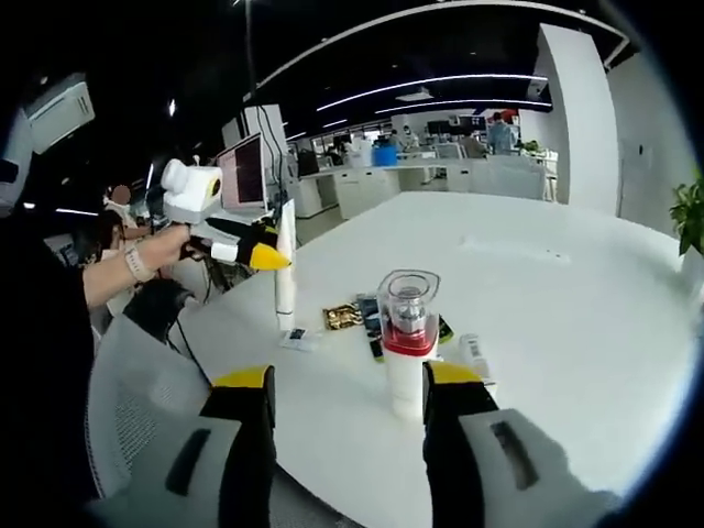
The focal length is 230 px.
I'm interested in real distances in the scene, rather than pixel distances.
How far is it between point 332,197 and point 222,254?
392.6 cm

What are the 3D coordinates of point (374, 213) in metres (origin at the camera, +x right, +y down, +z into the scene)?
(0.095, -0.190, 0.881)

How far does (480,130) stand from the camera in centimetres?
352.5

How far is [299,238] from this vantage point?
9.903 feet

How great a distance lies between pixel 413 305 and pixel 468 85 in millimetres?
5878

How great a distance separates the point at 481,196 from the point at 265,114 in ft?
14.787

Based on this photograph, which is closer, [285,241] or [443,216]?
[285,241]

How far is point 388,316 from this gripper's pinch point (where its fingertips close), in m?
0.037

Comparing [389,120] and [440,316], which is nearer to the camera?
[440,316]

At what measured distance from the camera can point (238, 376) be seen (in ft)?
0.285

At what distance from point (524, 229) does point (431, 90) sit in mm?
5505

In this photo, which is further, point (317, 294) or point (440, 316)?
point (317, 294)

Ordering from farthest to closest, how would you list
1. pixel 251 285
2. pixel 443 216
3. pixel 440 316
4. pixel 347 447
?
pixel 443 216, pixel 251 285, pixel 440 316, pixel 347 447

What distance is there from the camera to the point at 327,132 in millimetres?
4864

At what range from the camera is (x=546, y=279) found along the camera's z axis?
1.085ft

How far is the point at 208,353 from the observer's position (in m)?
0.337

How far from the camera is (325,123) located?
477.5 centimetres

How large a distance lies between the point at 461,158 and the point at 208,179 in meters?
3.248

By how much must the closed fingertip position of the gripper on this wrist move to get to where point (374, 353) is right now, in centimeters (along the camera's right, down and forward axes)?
(2.2, 6.7, 16.7)

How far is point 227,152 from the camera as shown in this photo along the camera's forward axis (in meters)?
0.667

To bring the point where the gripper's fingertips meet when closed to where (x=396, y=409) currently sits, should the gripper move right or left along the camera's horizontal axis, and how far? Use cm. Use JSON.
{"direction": "right", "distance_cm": 3.6}

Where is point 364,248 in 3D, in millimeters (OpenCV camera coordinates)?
(39, -40, 616)

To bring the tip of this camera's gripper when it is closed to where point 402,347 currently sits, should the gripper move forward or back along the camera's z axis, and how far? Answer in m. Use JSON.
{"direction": "forward", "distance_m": 0.022}

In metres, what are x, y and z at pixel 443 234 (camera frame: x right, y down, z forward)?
(0.258, -0.077, 0.597)

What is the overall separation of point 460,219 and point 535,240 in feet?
0.861

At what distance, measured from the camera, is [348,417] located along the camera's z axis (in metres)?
0.217

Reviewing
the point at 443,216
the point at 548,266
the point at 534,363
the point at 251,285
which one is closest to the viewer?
the point at 534,363
